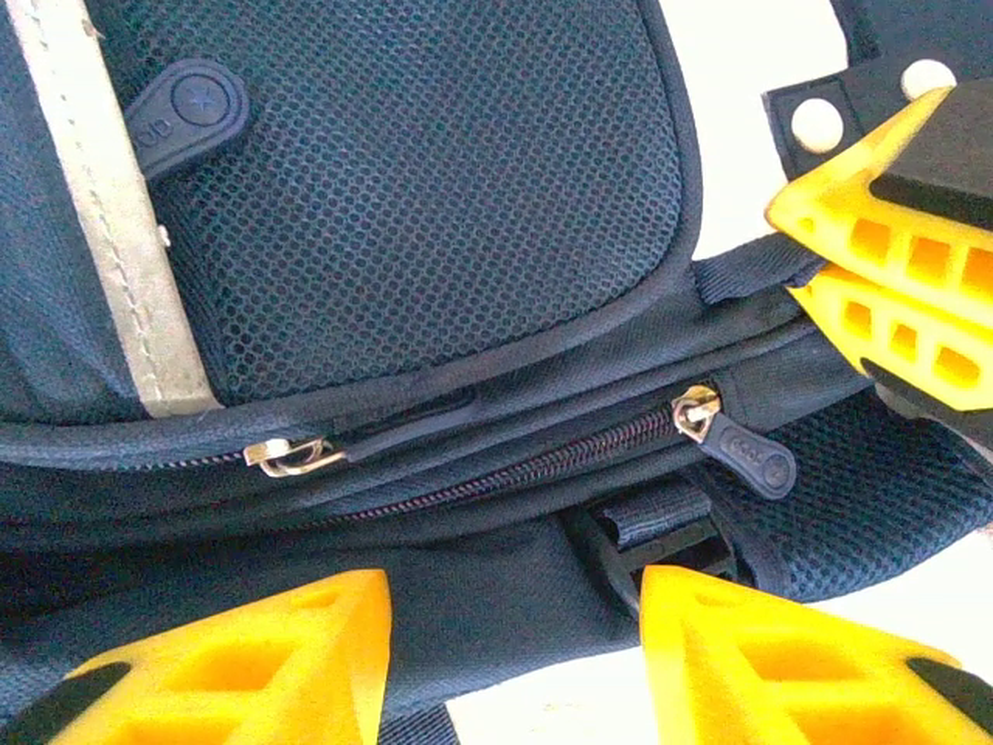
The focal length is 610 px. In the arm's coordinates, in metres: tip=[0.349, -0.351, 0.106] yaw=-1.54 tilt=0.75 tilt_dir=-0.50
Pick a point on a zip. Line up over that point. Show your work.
Zip: at (512, 474)
Spot straight below the gripper: (436, 571)
Gap right in the image ≈ 0.015 m
Gap up in the image ≈ 0.021 m
Image right, in the arm's axes = (cos(yaw), sin(yaw)) = (cos(-1.54), sin(-1.54)) = (0.031, -1.000)
Image up, in the arm's axes = (-sin(yaw), cos(yaw)) = (1.000, 0.031)
Move = gap right * image right + gap up * image up = 0.015 * (0.031, -1.000) + 0.021 * (1.000, 0.031) = (0.021, -0.014) m
Target = tip + move = (0.349, -0.351) + (0.021, -0.014) = (0.370, -0.365) m
Length of the move = sqrt(0.021^2 + (-0.014)^2) = 0.025 m
Lined up already (within 0.02 m)? 0.025 >= 0.02, so no
